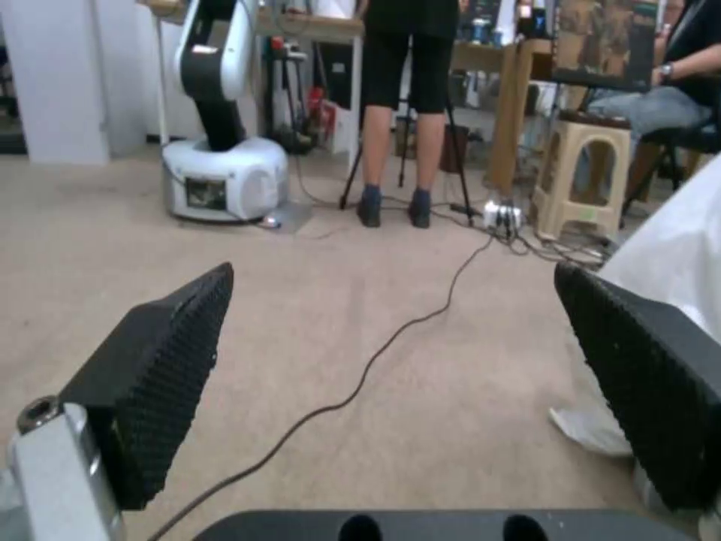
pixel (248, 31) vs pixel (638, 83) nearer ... pixel (248, 31)
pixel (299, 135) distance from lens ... 2.9 metres
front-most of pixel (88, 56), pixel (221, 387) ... pixel (221, 387)
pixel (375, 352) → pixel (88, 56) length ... 2.1 metres
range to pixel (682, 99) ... 1.9 metres
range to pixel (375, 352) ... 1.0 metres
